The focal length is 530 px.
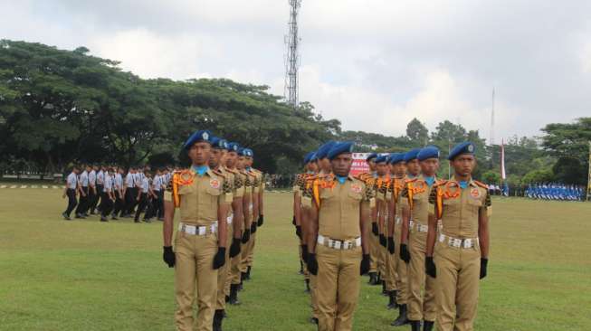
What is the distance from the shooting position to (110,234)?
1384 centimetres

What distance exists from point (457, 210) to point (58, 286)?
5.70 m

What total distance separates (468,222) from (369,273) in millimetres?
4496

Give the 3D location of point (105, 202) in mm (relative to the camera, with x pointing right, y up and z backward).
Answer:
(-6280, -1211, -17531)

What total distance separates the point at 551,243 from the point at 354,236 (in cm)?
1195

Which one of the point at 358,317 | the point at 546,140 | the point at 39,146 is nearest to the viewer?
the point at 358,317

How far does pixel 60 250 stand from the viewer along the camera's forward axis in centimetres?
1074

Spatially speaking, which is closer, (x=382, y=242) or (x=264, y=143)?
(x=382, y=242)

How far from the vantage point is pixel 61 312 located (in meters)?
6.34

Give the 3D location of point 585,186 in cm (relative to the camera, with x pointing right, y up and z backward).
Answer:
(2690, -198, -4928)

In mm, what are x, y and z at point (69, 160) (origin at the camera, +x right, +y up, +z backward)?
(-19445, 428, -45594)

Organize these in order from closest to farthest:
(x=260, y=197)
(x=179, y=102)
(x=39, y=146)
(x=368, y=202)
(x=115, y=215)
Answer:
(x=368, y=202) → (x=260, y=197) → (x=115, y=215) → (x=39, y=146) → (x=179, y=102)

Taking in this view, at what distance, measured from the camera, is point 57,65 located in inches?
1507

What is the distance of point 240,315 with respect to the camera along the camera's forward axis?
684 centimetres

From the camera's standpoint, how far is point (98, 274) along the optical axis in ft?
28.0

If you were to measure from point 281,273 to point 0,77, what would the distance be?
108ft

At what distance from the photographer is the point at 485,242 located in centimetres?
533

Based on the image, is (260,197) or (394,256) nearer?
(394,256)

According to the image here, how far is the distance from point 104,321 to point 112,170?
41.3 ft

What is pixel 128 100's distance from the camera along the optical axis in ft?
128

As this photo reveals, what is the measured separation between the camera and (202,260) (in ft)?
17.3

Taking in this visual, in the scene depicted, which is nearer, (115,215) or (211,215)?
(211,215)

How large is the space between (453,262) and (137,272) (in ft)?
18.3
